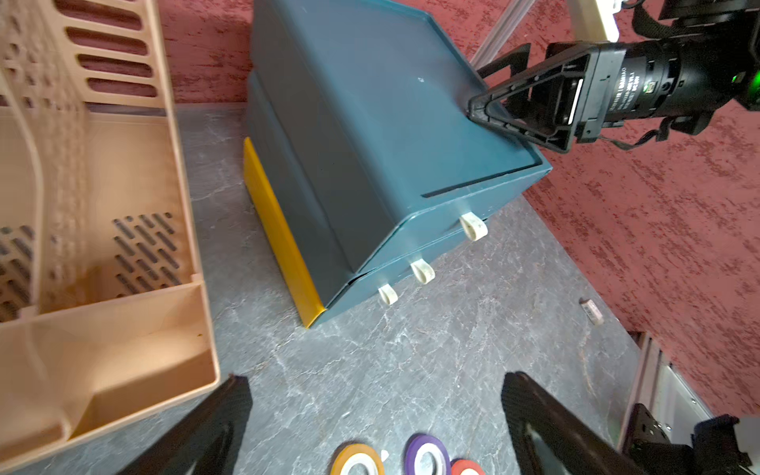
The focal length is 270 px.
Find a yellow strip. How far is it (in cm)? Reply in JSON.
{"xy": [289, 256], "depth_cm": 27.7}
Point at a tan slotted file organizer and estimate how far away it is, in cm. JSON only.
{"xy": [109, 352], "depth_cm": 21.8}
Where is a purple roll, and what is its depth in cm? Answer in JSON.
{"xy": [423, 444], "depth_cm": 29.2}
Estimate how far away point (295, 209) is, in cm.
24.1
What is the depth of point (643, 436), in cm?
43.9
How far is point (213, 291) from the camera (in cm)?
27.9
